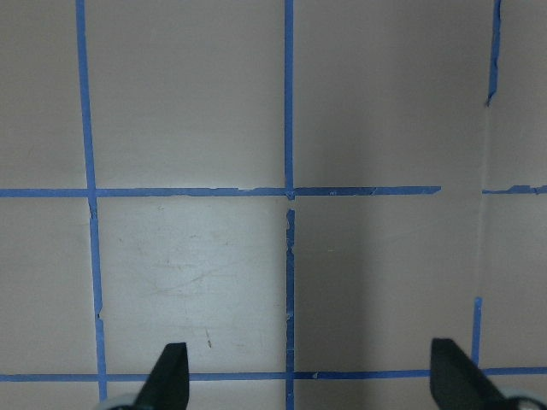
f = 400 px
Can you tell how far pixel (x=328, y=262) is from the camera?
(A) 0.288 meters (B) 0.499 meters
B
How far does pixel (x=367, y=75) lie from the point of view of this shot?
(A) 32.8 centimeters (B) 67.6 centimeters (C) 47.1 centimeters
C
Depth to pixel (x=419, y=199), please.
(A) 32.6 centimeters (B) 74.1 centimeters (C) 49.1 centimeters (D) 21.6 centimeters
C
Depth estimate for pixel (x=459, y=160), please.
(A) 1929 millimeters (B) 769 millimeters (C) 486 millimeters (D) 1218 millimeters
C
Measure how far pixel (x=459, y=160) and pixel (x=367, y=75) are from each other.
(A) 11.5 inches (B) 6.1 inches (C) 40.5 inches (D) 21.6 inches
B
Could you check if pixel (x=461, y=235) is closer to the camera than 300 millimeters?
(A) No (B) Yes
A
